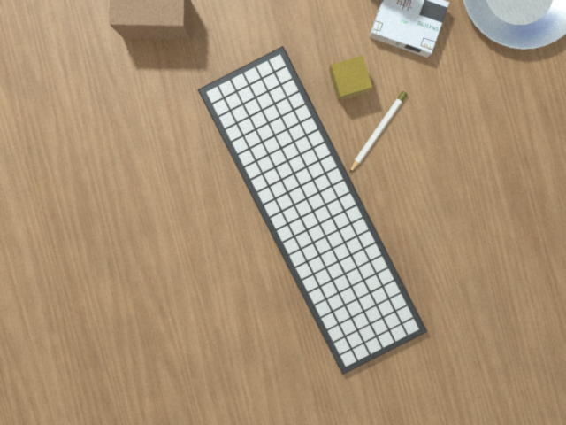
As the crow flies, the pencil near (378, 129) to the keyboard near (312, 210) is 14.2 cm.
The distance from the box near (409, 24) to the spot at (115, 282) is 52.8 cm.
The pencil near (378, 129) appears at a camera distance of 93.1 cm.
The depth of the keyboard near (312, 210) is 92.7 cm.
